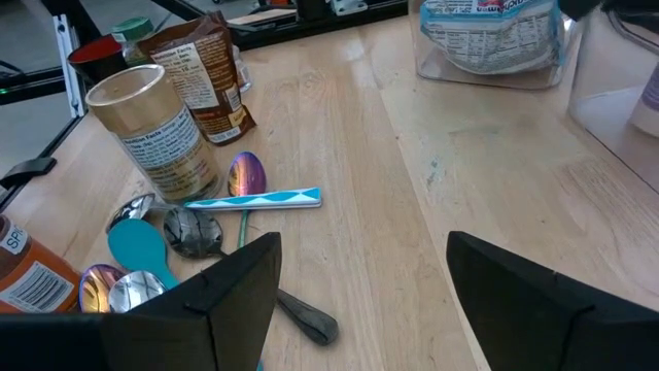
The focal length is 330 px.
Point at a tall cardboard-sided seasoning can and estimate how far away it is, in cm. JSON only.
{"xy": [154, 130], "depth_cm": 24.4}
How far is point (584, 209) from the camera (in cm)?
22.6
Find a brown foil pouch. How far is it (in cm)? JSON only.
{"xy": [201, 76], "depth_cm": 31.5}
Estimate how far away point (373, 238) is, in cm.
24.2
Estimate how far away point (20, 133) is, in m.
0.490
